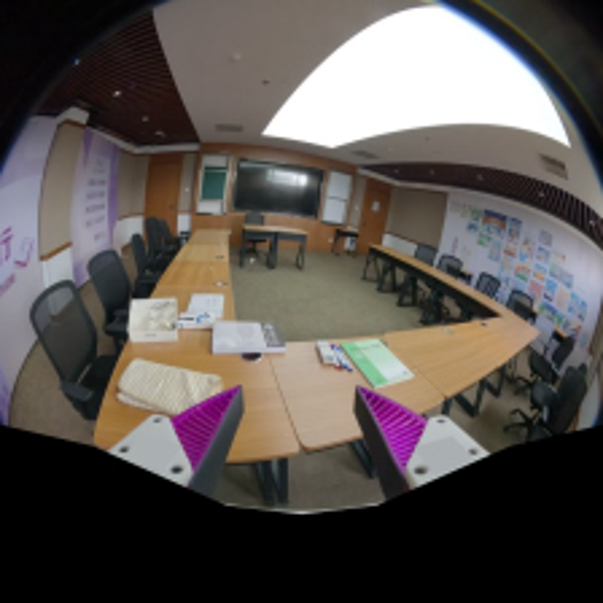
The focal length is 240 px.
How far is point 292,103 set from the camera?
7.148 feet

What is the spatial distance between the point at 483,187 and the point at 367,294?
3760mm

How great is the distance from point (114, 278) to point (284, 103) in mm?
2831

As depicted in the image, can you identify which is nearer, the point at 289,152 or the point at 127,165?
the point at 127,165

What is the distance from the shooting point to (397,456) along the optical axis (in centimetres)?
7.3

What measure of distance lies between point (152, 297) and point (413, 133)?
3668 millimetres

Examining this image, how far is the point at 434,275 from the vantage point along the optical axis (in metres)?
2.965

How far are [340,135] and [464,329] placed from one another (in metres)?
3.710

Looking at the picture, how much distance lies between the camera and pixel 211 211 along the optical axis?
511.5 cm

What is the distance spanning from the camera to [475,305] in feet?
7.560

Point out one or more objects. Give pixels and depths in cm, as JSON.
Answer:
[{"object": "carpeted floor", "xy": [302, 292], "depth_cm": 356.6}, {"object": "pale cream towel", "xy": [168, 386], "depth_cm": 58.9}, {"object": "dark screen", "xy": [273, 187], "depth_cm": 537.8}]

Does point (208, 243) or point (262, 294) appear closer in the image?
point (208, 243)

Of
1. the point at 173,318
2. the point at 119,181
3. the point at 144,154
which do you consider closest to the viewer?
the point at 173,318

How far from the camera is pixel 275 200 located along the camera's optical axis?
219.16 inches

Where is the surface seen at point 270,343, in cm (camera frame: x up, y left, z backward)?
(-16.6, 12.1, -90.3)

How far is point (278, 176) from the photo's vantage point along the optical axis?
5.294 m

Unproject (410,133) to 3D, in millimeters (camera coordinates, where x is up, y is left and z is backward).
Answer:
(2439, -1585, -2485)

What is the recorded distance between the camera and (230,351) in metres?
0.832
